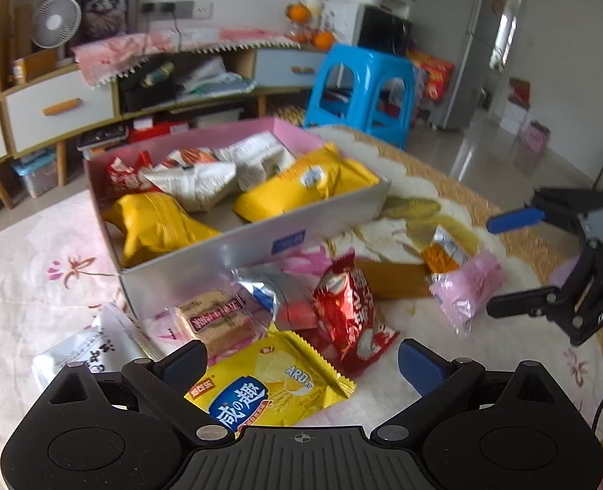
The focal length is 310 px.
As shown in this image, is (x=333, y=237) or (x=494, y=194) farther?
(x=494, y=194)

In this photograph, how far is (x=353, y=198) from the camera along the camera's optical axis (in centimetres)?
25.6

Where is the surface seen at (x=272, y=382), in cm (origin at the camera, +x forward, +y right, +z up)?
(14.7, -1.5, -7.0)

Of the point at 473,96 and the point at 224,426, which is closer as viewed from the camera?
the point at 224,426

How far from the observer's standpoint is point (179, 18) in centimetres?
92.6

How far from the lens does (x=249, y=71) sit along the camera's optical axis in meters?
1.06

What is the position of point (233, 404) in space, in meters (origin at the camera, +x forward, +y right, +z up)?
(0.135, -0.034, -0.078)

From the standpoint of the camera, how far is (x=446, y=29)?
4.700ft

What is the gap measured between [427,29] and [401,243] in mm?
1970

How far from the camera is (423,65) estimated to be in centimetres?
151.1

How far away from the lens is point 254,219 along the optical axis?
0.862ft

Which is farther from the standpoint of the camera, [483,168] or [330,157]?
[483,168]

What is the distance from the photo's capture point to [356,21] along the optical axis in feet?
3.73

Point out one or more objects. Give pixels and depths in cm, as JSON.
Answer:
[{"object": "bench", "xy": [363, 85], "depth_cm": 99.0}, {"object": "yellow cracker packet", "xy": [269, 388], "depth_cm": 14.4}]

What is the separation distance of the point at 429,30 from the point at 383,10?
0.58m

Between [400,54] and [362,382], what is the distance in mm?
1771

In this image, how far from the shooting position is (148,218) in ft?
0.60

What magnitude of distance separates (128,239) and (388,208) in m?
0.26
